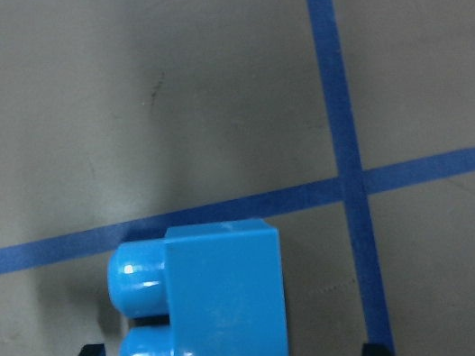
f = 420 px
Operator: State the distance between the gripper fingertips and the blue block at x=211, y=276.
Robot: 4.3 cm
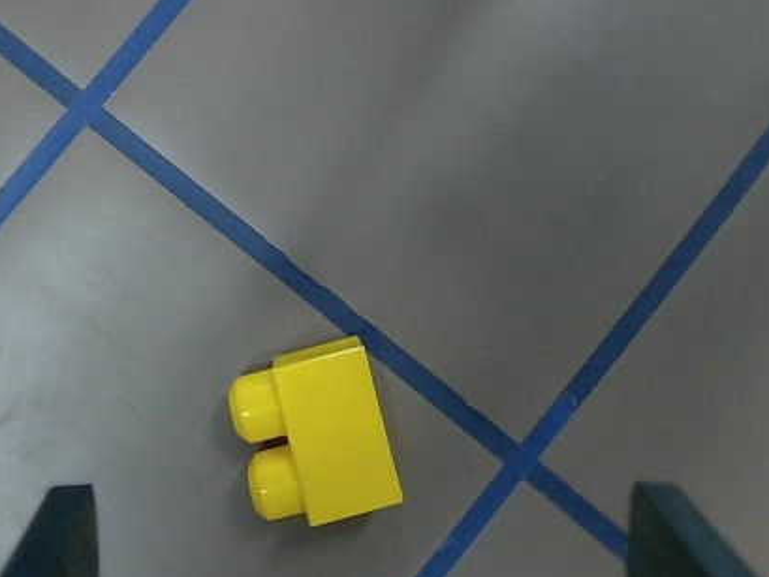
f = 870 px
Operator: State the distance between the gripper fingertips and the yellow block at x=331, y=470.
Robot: 18.5 cm
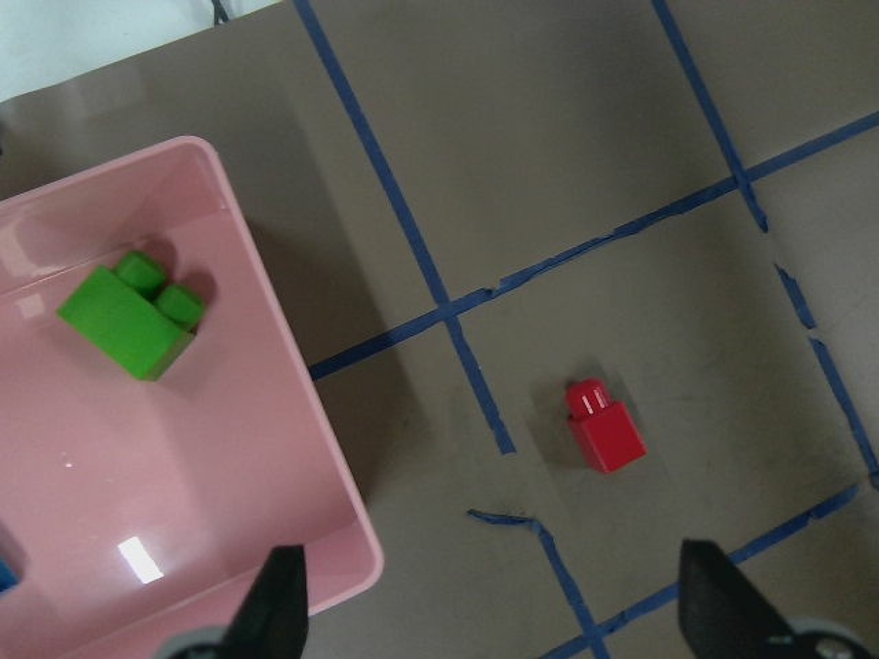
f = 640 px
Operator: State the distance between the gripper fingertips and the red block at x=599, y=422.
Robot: 26.1 cm
